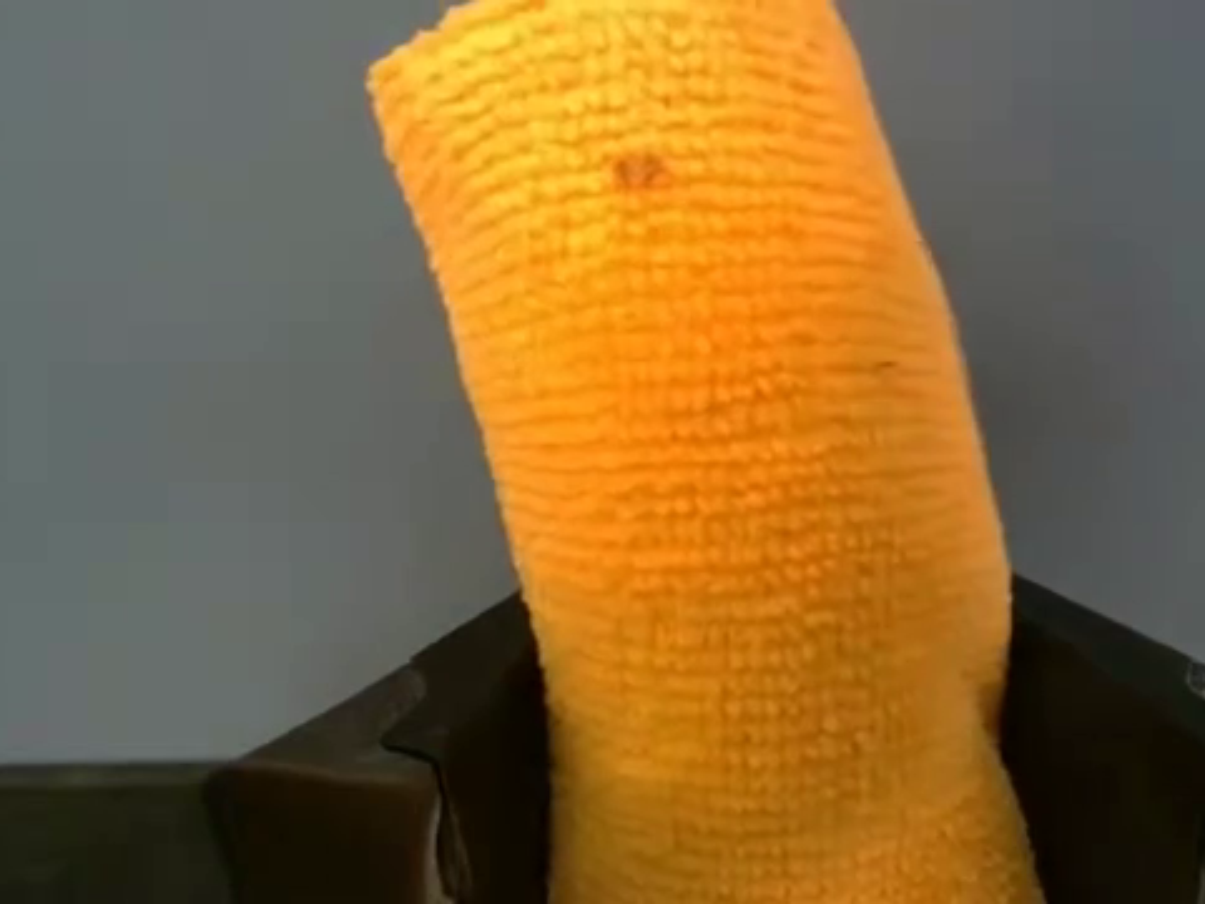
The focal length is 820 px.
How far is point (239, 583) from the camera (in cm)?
11.4
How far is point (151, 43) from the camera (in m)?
0.101
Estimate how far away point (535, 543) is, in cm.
7.5
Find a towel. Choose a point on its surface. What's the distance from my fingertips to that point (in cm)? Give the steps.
Where the fingertips would meet: pixel (772, 603), depth ≈ 11.0 cm
Towel: pixel (719, 377), depth ≈ 6.9 cm
Ahead = object depth − fingertip depth = 6.9 − 11.0 = -4.1 cm
Right of the fingertips ≈ -0.8 cm
Down from the fingertips ≈ -2.6 cm
Distance = √(ahead² + right² + down²) = √((-4.1)² + (-0.8)² + (-2.6)²) = 4.9 cm
